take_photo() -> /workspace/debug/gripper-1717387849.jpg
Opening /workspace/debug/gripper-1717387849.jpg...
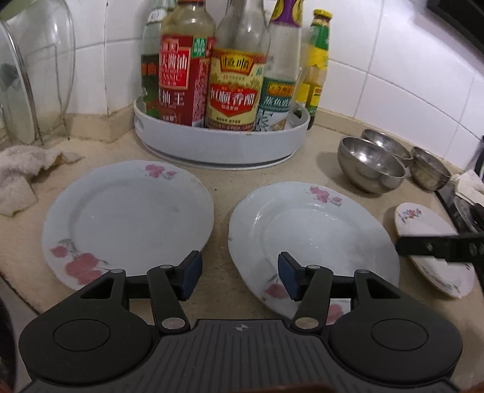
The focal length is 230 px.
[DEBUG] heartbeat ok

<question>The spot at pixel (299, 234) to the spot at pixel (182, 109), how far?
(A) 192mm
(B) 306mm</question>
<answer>A</answer>
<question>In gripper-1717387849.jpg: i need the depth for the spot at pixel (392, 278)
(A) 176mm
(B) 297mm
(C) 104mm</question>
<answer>A</answer>
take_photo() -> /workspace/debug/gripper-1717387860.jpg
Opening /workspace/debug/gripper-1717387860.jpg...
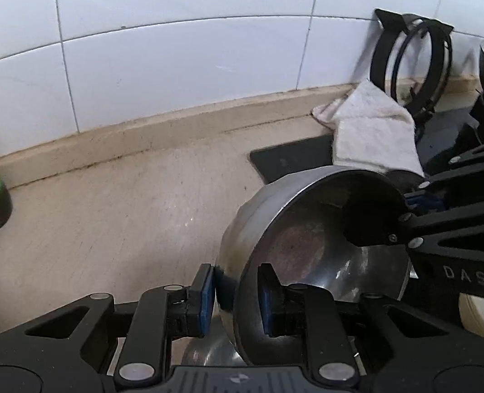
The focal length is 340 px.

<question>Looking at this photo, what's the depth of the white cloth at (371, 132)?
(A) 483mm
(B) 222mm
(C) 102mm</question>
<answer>A</answer>
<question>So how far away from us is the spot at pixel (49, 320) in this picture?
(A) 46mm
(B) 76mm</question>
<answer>B</answer>
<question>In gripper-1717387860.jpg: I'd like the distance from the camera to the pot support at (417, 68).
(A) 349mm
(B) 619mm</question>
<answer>B</answer>
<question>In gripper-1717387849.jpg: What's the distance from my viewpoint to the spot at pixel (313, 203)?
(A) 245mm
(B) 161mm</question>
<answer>A</answer>
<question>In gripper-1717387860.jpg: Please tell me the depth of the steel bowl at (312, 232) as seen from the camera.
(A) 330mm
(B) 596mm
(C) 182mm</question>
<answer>C</answer>
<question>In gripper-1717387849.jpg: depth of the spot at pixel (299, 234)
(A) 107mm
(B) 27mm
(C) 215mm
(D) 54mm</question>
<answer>C</answer>
